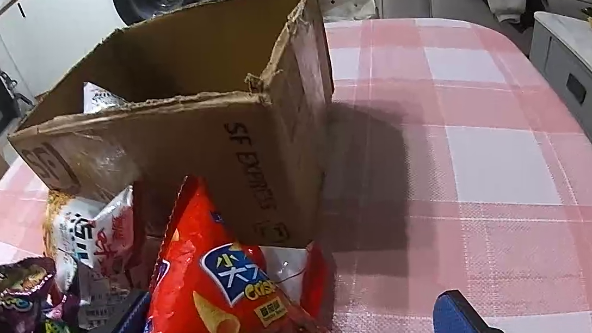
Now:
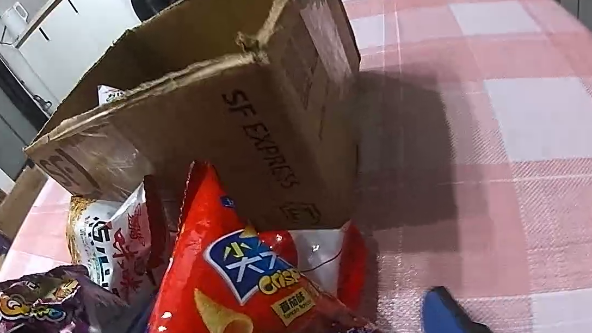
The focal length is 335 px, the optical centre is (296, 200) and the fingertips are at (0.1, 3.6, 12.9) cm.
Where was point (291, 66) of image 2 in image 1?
[285, 105]
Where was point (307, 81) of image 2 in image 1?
[294, 118]
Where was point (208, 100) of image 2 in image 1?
[210, 126]
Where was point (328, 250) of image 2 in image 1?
[294, 266]
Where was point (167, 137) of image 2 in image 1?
[161, 150]
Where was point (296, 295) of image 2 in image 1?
[273, 302]
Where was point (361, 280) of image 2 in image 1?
[320, 294]
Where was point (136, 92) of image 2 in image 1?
[142, 106]
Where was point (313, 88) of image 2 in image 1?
[298, 124]
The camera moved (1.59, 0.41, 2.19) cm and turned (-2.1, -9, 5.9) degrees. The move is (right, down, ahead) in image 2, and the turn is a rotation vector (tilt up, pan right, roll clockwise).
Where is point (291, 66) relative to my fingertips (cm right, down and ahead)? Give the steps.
Same point in image 1: (285, 105)
Lens distortion: small
Without the rotation = (285, 105) rotated by (2.1, 9, -5.9) degrees = (327, 90)
Shift in x = 327 - 291 = 36 px
Pixels from centre = 327 - 296 = 31 px
Depth = (focal length * move right - pixels from centre * move ahead) / shift = (335 * 1.59 - 31 * 2.19) / 36 = (532.65 - 67.89) / 36 = 464.76 / 36 = 12.9 cm
Right of the camera: about -0.2 cm
Down from the camera: about -5.5 cm
Offset = (right, down, depth) - fingertips = (-0.2, -5.5, 12.9) - (0.1, 3.6, 12.9) = (-0.3, -9.1, 0.0) cm
Between the fingers? no
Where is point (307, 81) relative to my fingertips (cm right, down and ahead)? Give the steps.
Same point in image 1: (294, 118)
Lens distortion: small
Without the rotation = (294, 118) rotated by (2.1, 9, -5.9) degrees = (338, 102)
Shift in x = 338 - 307 = 31 px
Pixels from centre = 338 - 296 = 42 px
Depth = (focal length * move right - pixels from centre * move ahead) / shift = (335 * 1.59 - 42 * 2.19) / 31 = (532.65 - 91.98) / 31 = 440.67 / 31 = 14.2 cm
Right of the camera: about 0.5 cm
Down from the camera: about -5.2 cm
Offset = (right, down, depth) - fingertips = (0.5, -5.2, 14.2) - (0.1, 3.6, 12.9) = (0.4, -8.8, 1.3) cm
Between the fingers? no
